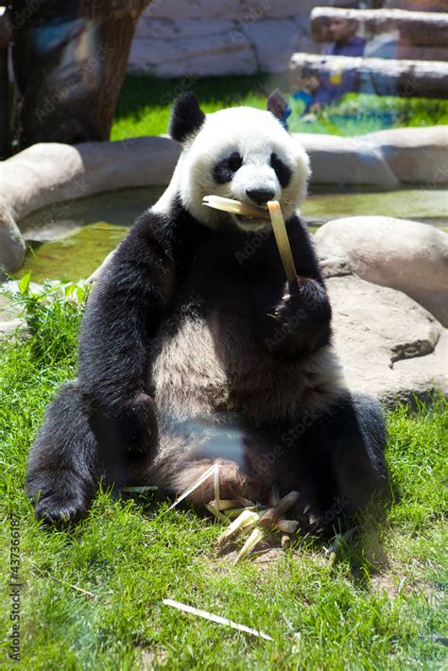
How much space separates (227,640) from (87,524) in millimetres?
854

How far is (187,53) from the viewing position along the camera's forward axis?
16.2 m

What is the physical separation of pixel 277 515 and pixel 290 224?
1345 millimetres

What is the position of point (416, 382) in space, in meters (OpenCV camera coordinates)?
(1.09, 0.26, 4.50)

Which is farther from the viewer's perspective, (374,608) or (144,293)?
(144,293)

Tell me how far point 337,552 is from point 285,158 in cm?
174

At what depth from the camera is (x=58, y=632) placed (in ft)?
8.71

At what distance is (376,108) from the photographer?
11750 millimetres

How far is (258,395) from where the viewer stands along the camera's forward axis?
141 inches

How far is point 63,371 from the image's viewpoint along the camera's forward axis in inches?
177

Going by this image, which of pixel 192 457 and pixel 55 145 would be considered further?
pixel 55 145

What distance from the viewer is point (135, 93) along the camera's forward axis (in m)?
13.8

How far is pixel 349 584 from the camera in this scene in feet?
9.98

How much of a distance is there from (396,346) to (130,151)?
5.02 metres

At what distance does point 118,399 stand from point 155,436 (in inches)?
9.9

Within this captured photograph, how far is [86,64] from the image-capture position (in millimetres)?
8703

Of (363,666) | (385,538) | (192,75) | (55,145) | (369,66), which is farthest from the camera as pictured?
(192,75)

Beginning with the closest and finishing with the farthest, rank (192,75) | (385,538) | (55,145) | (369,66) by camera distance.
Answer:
(385,538), (55,145), (369,66), (192,75)

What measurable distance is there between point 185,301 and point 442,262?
2471mm

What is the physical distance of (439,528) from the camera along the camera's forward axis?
3.46 m

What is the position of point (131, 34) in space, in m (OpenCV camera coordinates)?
(-1.04, -3.40, 8.96)

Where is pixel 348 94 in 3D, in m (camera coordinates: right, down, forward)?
(1.88, -3.65, 12.02)

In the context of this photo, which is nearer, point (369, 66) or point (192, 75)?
point (369, 66)
